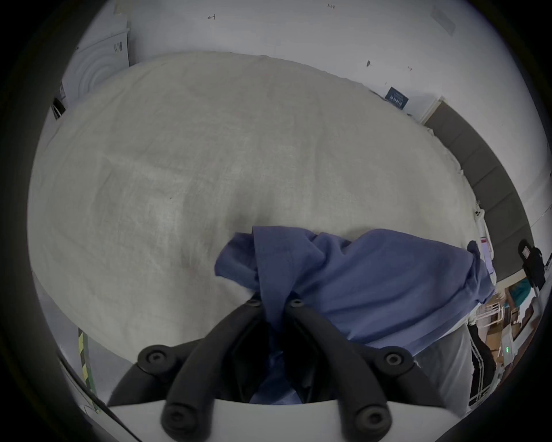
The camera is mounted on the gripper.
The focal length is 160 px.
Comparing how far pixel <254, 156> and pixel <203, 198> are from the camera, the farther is pixel <254, 156>.
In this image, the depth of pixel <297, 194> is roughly 155 millimetres.
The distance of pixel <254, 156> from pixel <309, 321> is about 157 millimetres.
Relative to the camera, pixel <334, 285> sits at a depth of 118 millimetres.
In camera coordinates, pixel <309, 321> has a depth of 67 millimetres.
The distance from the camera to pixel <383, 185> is 204 millimetres.
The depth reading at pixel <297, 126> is 210 millimetres.
